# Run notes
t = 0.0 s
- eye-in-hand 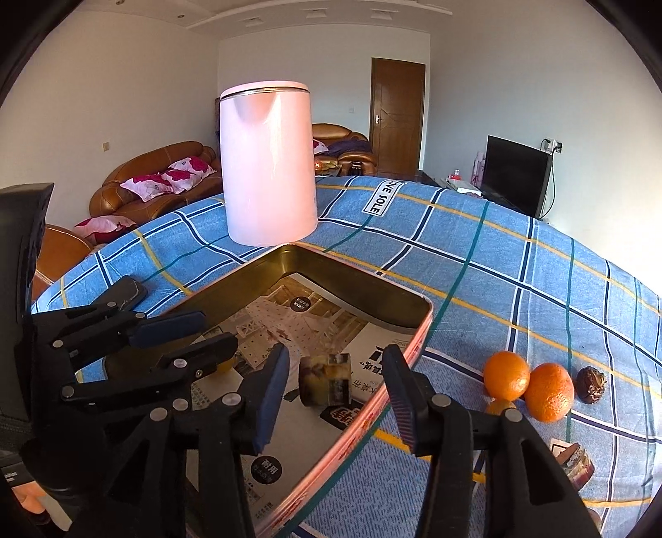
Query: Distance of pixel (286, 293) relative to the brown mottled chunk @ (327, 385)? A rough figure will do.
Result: 12 cm
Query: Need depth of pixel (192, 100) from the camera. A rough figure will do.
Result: 259 cm
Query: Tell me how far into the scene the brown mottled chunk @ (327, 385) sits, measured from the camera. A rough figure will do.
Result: 14 cm
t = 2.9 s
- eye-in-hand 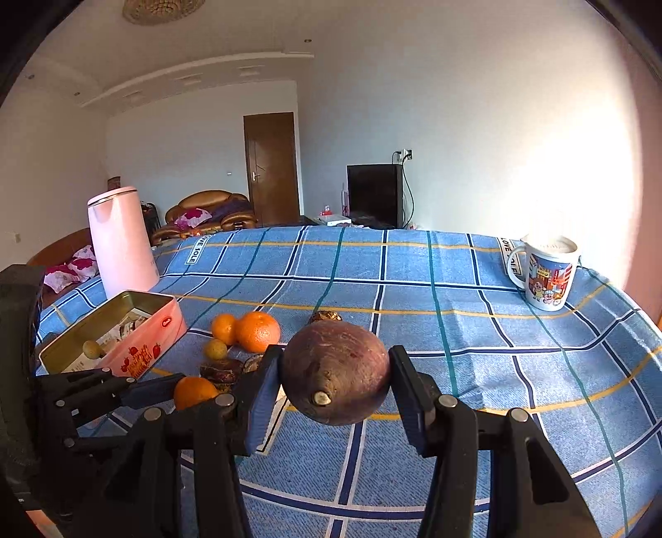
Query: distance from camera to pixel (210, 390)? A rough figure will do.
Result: 15 cm
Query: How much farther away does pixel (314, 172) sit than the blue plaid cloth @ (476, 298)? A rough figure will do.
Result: 322 cm
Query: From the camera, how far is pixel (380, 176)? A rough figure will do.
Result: 165 cm
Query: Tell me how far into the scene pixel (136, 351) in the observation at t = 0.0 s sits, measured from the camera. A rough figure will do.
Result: 14 cm
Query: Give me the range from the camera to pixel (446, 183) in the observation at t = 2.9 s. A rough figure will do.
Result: 132 cm
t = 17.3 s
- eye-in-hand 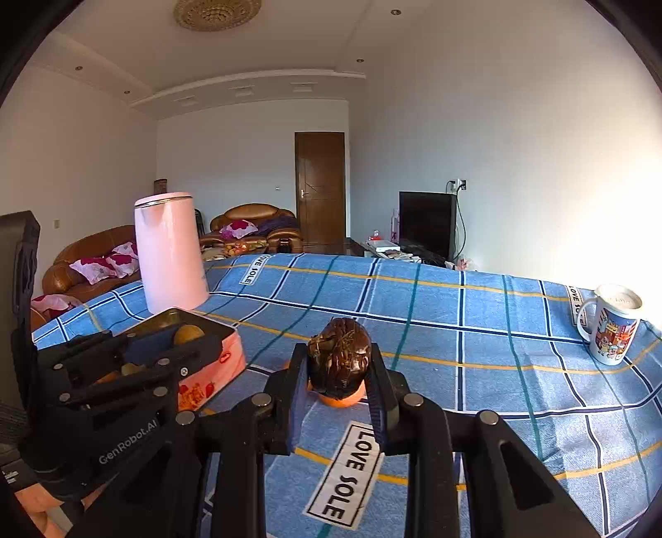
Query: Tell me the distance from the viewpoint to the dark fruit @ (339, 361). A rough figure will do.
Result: 10 cm
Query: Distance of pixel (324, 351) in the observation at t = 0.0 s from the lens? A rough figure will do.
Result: 19 cm
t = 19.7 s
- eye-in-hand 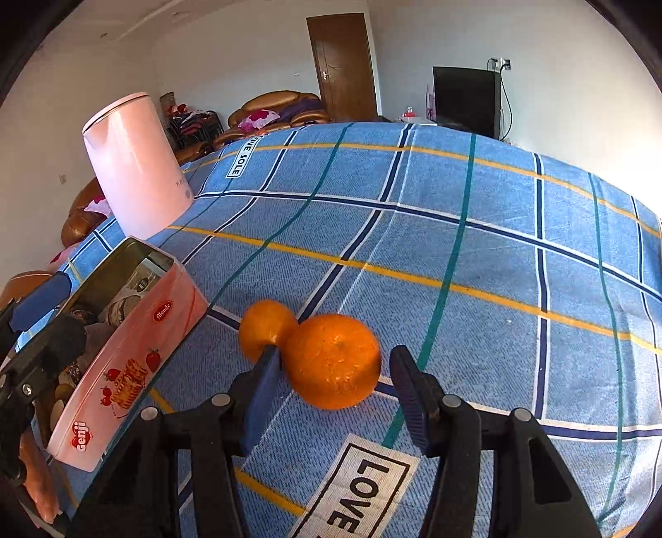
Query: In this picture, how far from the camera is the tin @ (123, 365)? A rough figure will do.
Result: 12 cm
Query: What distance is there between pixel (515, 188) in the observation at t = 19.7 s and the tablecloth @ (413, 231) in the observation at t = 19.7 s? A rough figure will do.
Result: 12 cm
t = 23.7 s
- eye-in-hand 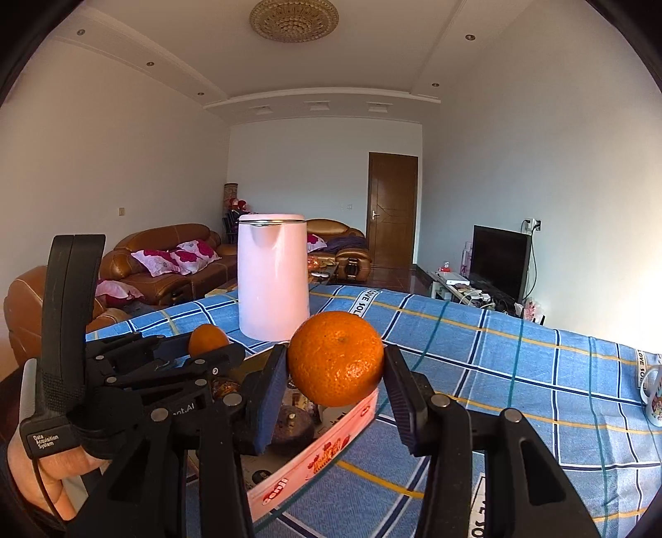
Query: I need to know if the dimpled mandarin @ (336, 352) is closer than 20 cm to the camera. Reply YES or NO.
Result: YES
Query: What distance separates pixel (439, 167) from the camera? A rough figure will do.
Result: 318 cm
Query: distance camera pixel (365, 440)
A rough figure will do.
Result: 23 cm
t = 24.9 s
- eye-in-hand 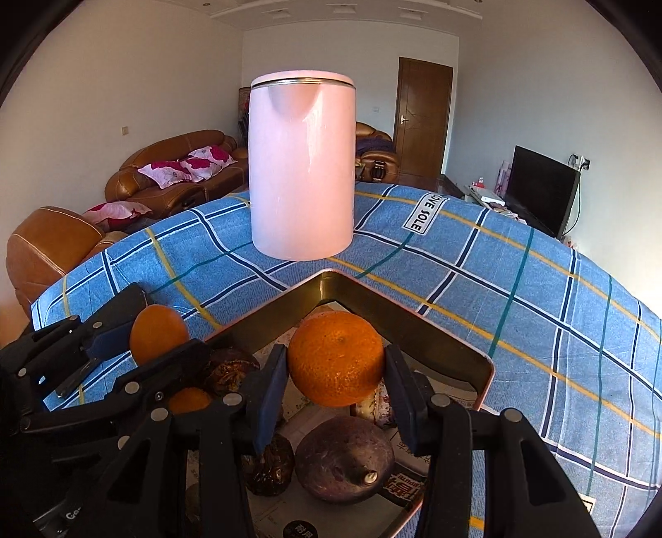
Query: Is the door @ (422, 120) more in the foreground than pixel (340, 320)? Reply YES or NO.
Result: NO
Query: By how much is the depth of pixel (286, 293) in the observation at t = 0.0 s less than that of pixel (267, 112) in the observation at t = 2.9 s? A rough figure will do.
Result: 333 cm
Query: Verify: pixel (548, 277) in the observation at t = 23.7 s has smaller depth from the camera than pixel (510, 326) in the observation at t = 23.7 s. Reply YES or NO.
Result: NO
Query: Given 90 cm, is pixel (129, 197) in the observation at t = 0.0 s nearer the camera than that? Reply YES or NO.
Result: NO
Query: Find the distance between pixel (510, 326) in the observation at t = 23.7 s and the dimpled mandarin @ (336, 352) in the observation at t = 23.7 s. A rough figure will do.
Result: 40 cm
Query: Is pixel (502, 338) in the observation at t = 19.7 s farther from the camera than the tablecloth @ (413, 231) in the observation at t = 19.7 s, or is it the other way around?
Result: the tablecloth @ (413, 231) in the observation at t = 19.7 s
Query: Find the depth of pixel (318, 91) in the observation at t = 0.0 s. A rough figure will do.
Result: 317 cm
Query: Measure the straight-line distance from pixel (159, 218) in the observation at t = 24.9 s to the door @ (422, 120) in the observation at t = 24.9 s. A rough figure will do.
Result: 391 cm
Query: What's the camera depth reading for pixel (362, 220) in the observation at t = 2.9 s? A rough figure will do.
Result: 206 cm
